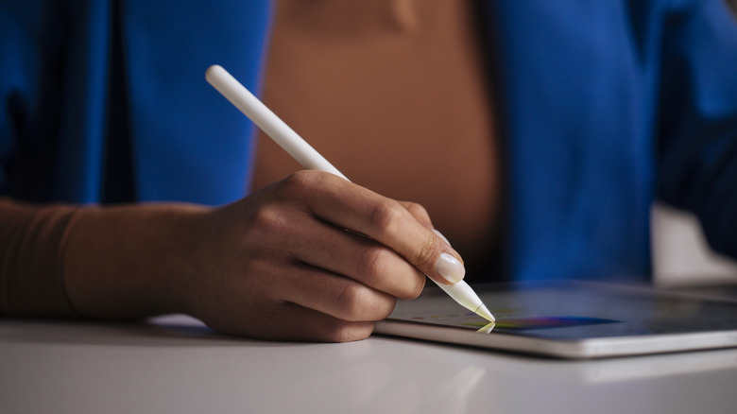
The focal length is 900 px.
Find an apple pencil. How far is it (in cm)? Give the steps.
Pixel: (310, 159)
Opposite edges: (208, 68), (491, 320)
Span in the image = √((491 − 208)² + (320 − 68)²) = 379 px
Actual span ≈ 16.0 cm
Distance from the camera = focal length × actual span ÷ span in the image = 900 × 16.0 ÷ 379 = 38.0 cm
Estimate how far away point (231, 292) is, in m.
0.366
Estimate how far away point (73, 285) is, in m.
0.423
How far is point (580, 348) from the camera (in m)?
0.308
